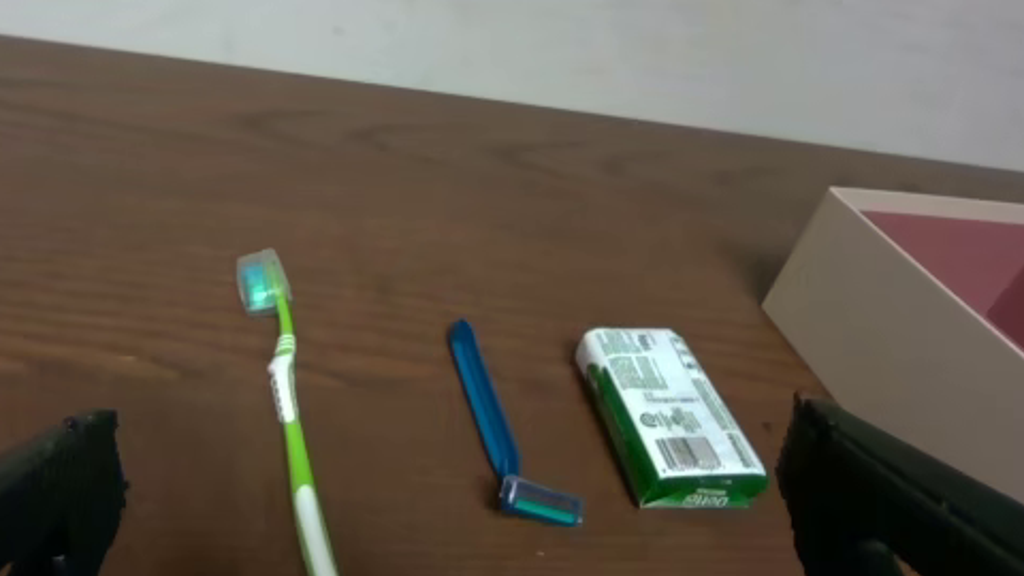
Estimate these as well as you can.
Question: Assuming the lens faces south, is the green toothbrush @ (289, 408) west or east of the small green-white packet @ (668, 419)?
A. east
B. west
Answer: A

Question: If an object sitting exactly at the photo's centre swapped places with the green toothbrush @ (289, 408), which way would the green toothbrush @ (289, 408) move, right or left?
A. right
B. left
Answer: A

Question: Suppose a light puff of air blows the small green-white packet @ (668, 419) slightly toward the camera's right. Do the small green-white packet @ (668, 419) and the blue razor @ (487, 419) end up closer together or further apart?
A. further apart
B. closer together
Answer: A

